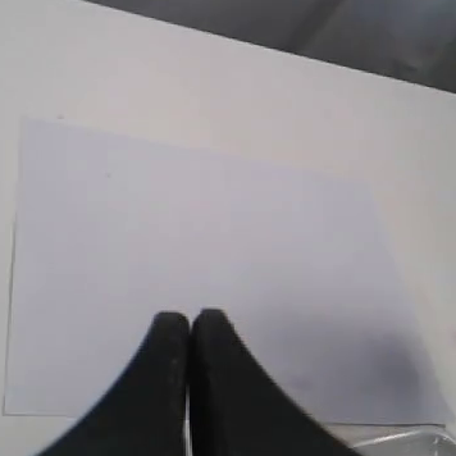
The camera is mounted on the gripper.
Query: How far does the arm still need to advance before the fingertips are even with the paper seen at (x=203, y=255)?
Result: 33 cm
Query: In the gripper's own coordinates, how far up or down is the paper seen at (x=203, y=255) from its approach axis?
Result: down 12 cm
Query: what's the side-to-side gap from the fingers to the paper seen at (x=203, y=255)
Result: right 1 cm
